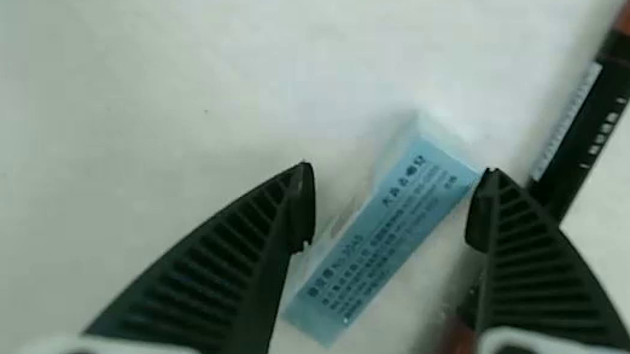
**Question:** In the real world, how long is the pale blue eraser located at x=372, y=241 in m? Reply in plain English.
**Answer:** At its longest, the pale blue eraser located at x=372, y=241 measures roughly 0.065 meters.

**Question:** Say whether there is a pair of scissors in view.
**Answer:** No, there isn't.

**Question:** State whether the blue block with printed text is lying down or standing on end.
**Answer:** The blue block is lying down on the white surface.

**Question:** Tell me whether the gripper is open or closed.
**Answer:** The gripper is open.

